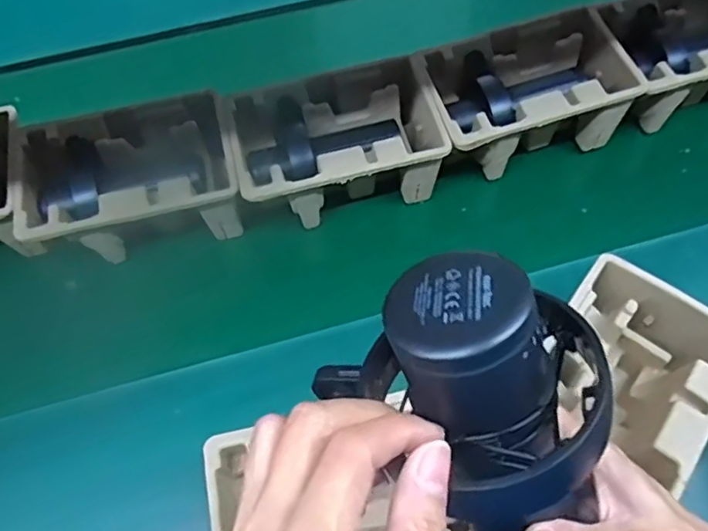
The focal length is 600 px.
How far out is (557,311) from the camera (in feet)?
0.832

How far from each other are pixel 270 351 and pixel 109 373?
221 mm

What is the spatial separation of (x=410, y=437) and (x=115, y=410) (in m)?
0.520

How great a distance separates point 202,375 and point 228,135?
0.263 m

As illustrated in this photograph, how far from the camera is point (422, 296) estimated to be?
0.720ft

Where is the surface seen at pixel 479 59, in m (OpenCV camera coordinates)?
(0.145, -0.237, 0.692)

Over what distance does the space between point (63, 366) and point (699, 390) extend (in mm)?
688

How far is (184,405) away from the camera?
65.3 centimetres

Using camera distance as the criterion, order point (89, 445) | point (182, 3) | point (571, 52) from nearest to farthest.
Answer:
point (89, 445) < point (571, 52) < point (182, 3)

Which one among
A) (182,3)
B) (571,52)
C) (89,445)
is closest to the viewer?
(89,445)

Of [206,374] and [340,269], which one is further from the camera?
[340,269]

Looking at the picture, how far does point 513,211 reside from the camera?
2.432ft

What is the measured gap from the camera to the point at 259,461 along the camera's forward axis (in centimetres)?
21.2

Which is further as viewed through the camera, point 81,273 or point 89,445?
point 81,273

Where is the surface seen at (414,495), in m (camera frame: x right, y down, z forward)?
(0.020, 0.076, 0.198)

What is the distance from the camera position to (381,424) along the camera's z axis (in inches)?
8.22

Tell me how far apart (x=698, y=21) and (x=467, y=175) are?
334 millimetres

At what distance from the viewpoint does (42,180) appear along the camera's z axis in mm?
642

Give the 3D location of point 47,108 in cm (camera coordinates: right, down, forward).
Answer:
(-43.5, -22.3, 85.1)

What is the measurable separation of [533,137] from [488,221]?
11.8 centimetres

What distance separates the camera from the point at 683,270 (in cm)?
69.9

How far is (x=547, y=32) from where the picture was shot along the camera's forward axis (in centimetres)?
69.9

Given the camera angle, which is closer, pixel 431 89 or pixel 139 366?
pixel 431 89
